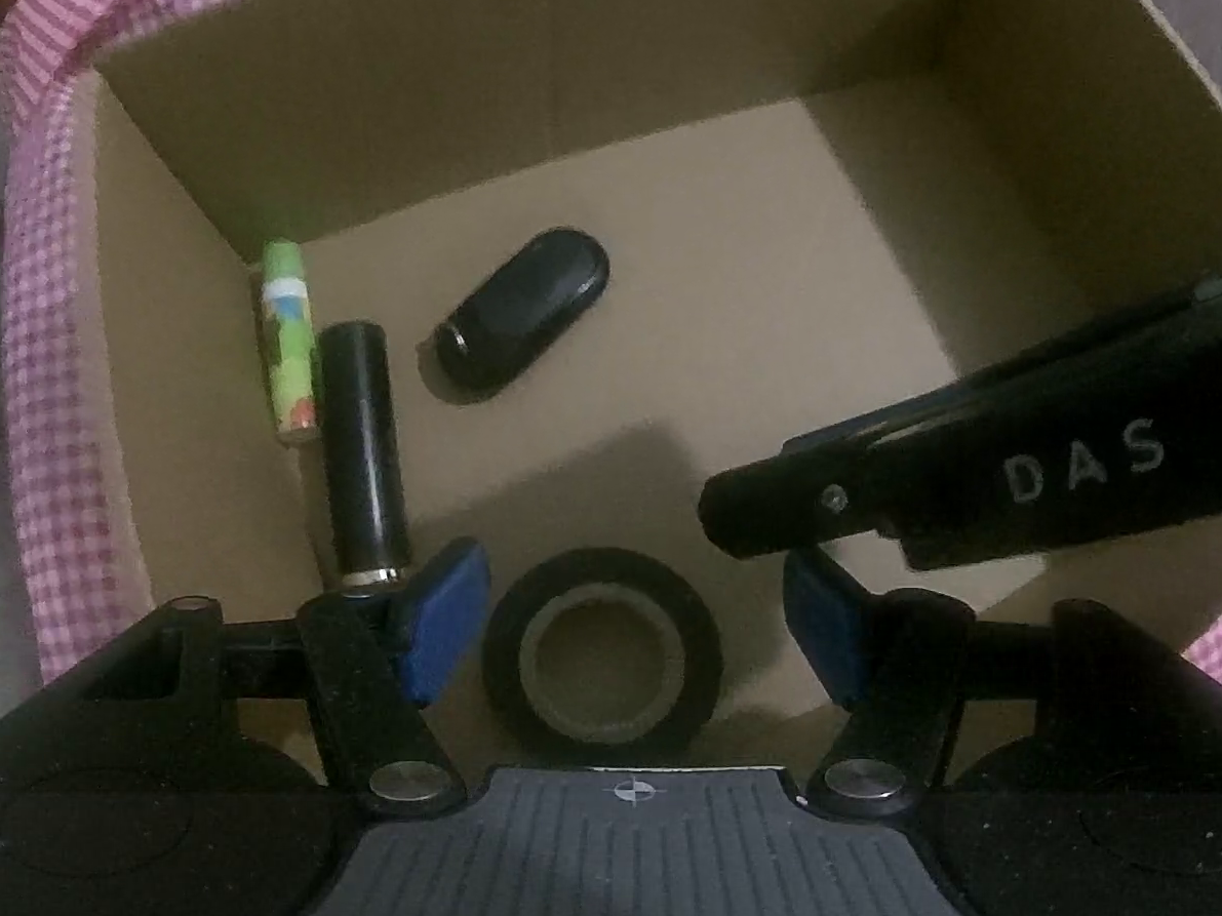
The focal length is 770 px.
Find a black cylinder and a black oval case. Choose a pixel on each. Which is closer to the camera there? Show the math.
Black cylinder: at (366, 451), depth ≈ 20.7 cm
Black oval case: at (525, 315), depth ≈ 22.8 cm
Compare the depths: 20.7 < 22.8
Closer to the camera: black cylinder
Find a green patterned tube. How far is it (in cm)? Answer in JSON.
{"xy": [287, 344], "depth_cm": 21.5}
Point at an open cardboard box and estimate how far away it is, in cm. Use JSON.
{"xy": [636, 10], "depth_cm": 21.1}
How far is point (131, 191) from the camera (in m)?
0.147
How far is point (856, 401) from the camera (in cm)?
24.6
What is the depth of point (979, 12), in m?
0.260
